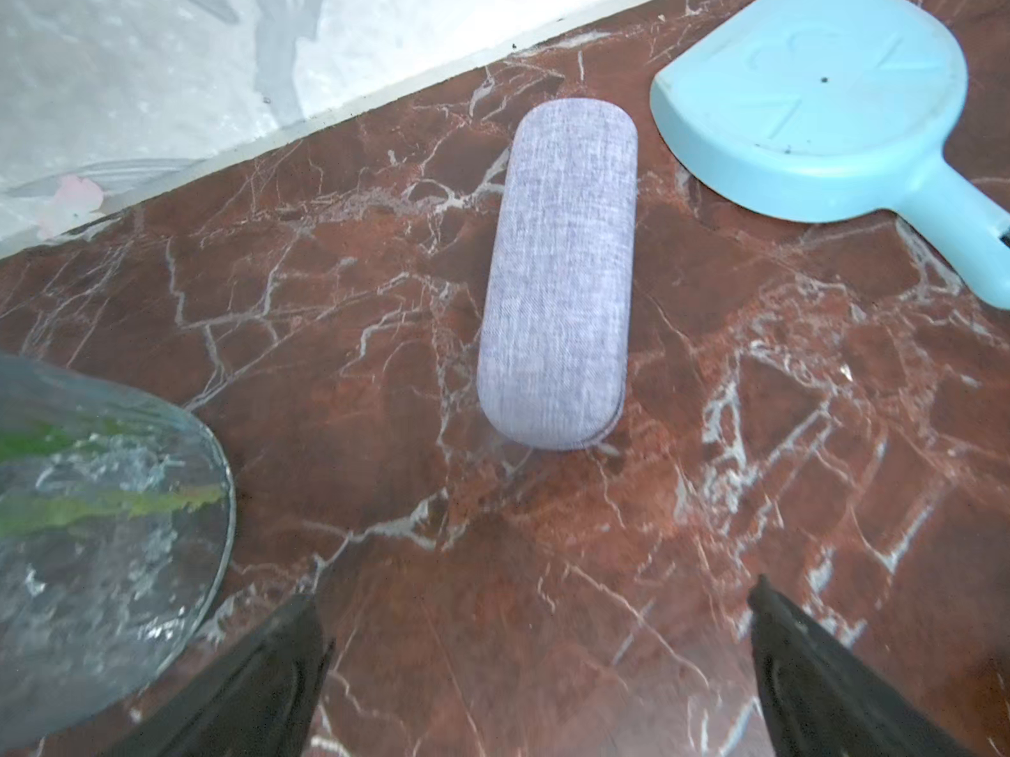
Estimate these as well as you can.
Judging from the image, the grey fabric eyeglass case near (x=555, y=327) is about 16 centimetres long.
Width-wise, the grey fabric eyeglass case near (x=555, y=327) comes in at 6 centimetres.
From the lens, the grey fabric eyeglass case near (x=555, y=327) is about 17 centimetres away.
